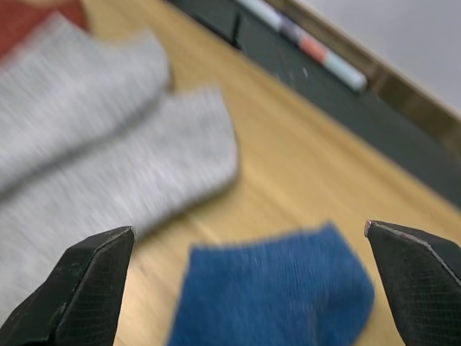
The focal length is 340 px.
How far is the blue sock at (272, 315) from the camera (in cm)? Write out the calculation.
Real span ≈ 8.9 cm
Opposite edges: (176, 315), (368, 315)
Span in pixels = 368 − 176 = 192 px
Depth = focal length × real span ÷ span in pixels = 340 × 8.9 ÷ 192 = 15.8 cm
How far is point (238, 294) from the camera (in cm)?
15.5
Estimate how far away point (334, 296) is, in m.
0.16
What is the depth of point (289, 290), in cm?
15.8
